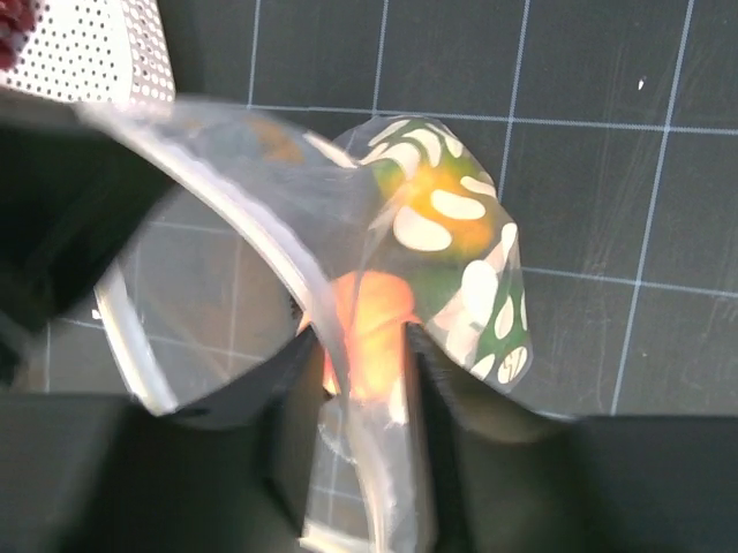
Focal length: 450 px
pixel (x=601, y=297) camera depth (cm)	32.8
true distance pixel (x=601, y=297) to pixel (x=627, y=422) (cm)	33.0
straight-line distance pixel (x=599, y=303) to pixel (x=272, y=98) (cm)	30.3
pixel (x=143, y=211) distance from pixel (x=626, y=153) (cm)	31.0
